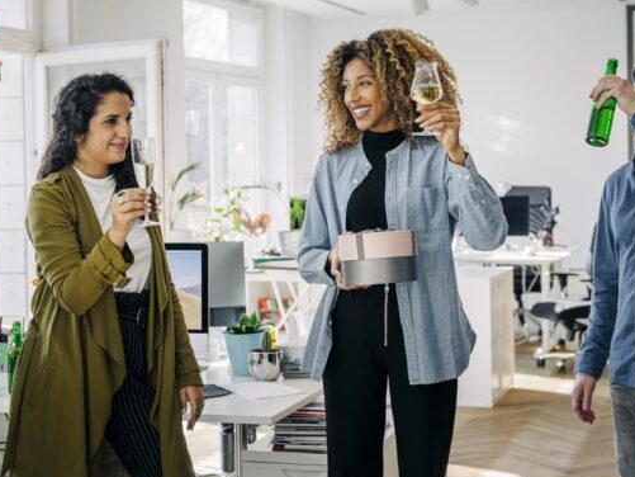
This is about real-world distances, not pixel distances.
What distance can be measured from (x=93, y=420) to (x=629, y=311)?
4.31ft

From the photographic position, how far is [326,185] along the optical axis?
287cm

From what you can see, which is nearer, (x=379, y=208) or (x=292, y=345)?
(x=379, y=208)

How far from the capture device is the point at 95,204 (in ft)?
8.83

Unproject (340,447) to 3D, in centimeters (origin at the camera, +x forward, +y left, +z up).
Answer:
(277, -6, -53)

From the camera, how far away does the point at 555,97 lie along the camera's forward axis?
1122 cm

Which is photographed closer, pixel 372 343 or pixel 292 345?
pixel 372 343

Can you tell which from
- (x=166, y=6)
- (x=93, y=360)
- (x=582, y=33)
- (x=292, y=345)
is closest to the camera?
(x=93, y=360)

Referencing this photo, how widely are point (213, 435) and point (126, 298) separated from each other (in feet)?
10.9

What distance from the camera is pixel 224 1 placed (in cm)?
1051

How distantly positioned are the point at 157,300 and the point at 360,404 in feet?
1.88

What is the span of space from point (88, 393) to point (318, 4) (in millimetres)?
8406

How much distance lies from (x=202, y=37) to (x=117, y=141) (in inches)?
303

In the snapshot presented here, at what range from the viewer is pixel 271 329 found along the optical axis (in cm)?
359

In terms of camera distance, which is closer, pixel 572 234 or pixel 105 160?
pixel 105 160

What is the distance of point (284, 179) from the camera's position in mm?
11517

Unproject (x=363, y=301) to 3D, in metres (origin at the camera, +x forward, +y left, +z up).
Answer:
(2.71, -0.11, -0.16)

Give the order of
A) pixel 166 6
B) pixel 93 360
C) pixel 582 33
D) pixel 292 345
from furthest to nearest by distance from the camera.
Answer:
pixel 582 33
pixel 166 6
pixel 292 345
pixel 93 360

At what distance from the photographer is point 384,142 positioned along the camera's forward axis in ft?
9.23

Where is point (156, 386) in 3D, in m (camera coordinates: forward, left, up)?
(2.66, 0.40, -0.36)

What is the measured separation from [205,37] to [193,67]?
47 centimetres

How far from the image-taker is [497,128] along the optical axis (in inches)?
450

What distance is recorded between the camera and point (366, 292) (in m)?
2.71
